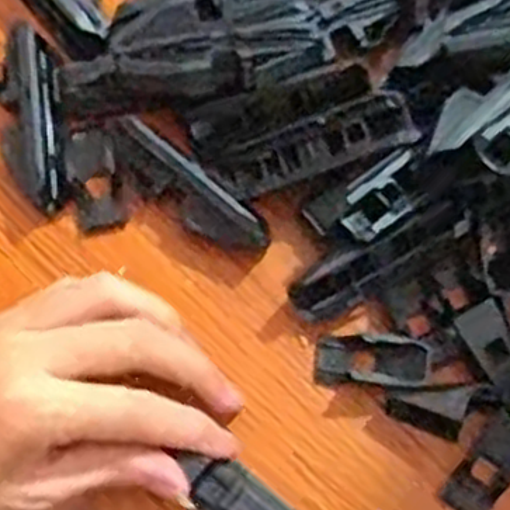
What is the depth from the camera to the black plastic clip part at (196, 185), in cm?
36.8
